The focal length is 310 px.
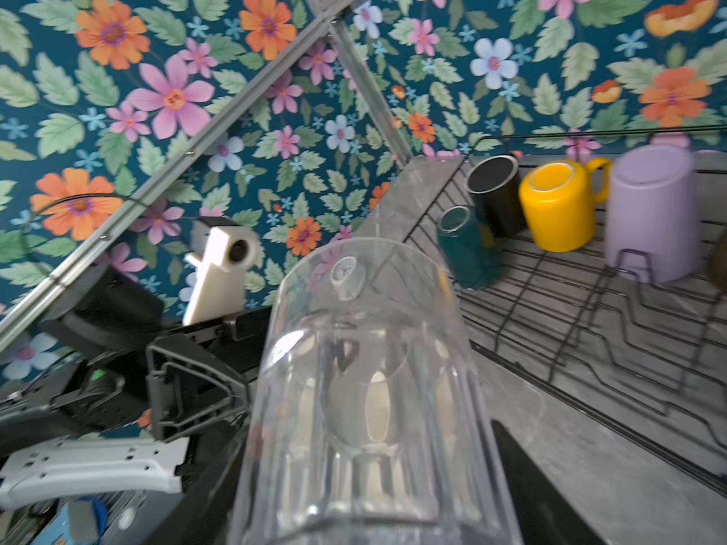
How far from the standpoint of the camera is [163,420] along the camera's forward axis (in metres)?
0.207

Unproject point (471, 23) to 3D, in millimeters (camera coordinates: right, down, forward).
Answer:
(191, -413, 523)

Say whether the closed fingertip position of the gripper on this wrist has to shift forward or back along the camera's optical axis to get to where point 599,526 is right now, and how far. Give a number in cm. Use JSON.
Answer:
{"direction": "forward", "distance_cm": 19.6}

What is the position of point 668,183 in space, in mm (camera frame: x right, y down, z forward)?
(278, -76, 271)

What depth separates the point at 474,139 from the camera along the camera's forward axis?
2.339 feet

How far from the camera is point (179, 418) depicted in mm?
208

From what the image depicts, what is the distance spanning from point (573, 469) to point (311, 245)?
0.698m

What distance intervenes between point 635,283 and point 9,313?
3.135 ft

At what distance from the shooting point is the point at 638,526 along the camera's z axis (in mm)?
279

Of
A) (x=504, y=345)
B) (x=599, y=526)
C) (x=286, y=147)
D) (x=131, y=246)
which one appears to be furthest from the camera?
(x=286, y=147)

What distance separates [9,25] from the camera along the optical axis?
18.45 inches

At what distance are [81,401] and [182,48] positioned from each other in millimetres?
607

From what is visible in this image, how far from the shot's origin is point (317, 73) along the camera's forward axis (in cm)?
74.4

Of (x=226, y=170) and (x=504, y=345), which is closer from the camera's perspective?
(x=504, y=345)

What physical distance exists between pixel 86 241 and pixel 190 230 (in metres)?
0.173

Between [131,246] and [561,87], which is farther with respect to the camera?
[131,246]

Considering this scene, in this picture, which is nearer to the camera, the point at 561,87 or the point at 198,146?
the point at 561,87

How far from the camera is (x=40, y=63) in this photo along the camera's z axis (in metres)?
0.494

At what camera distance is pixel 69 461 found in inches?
14.41

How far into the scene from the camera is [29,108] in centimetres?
50.0

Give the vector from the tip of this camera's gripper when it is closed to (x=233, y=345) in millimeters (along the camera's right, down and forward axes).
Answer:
(-114, 13, 176)

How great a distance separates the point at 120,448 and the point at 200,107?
576mm

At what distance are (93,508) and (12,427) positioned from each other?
2.105 feet

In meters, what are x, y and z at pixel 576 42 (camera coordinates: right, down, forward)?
(0.321, -0.327, 0.445)

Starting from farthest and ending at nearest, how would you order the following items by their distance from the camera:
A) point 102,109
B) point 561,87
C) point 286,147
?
point 286,147
point 102,109
point 561,87

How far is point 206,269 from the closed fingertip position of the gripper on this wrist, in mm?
205

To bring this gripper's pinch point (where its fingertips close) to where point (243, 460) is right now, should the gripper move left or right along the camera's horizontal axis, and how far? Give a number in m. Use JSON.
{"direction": "left", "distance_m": 0.030}
